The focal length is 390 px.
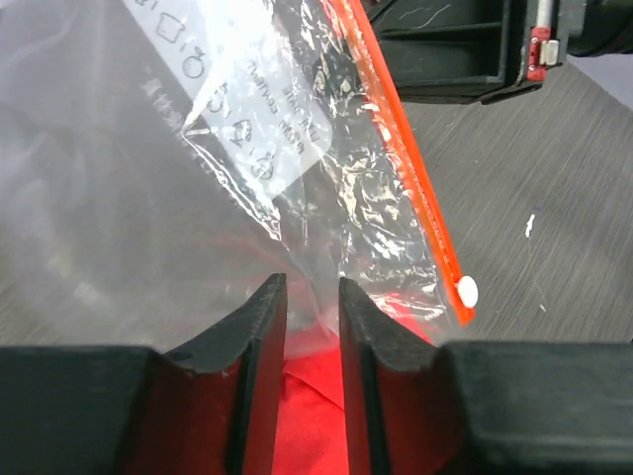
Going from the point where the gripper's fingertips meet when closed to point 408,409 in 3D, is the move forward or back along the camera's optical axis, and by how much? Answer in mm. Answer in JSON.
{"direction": "back", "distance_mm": 99}

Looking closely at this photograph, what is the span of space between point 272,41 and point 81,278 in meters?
0.251

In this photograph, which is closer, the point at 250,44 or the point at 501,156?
the point at 250,44

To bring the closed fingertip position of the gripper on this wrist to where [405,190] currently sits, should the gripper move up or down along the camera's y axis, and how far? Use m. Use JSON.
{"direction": "up", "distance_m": 0.039}

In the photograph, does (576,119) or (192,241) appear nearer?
(192,241)

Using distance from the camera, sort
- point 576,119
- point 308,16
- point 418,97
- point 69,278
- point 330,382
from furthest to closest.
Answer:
point 576,119 → point 69,278 → point 330,382 → point 418,97 → point 308,16

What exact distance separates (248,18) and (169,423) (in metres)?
0.170

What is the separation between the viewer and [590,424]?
3.0 cm

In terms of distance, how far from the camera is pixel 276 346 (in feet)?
0.360

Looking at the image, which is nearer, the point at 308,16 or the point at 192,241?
the point at 308,16

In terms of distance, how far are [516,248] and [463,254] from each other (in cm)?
6.6

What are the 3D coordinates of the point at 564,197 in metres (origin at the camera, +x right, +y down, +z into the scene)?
(0.291, -0.049, 0.450)

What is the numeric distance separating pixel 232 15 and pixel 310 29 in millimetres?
34

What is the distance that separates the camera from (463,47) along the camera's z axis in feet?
0.551

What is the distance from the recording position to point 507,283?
0.393 meters

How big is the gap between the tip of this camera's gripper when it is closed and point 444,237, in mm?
72

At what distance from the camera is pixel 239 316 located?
0.336ft

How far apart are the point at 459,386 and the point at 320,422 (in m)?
0.234

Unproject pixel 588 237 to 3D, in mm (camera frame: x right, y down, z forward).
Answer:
(311, -3, 437)

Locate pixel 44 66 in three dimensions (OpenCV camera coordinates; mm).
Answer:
(-256, -162, 359)

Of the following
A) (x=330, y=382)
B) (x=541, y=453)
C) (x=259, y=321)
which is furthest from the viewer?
(x=330, y=382)

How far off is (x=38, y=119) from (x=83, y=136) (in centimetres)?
4.2

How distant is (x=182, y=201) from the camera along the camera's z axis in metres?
0.350

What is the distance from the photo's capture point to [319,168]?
182 mm

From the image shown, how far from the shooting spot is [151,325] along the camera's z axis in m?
0.309

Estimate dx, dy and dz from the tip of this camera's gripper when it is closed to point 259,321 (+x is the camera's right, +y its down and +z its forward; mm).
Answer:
(-12, 4, -52)

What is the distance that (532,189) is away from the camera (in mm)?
444
